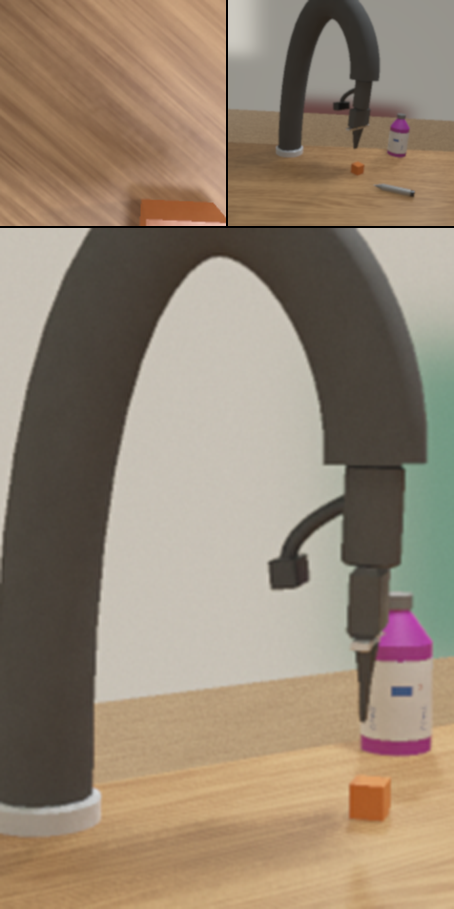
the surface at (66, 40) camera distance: 17.7 centimeters
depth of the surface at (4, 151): 18.0 centimeters
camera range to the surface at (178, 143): 18.0 centimeters
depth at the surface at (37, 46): 17.7 centimeters
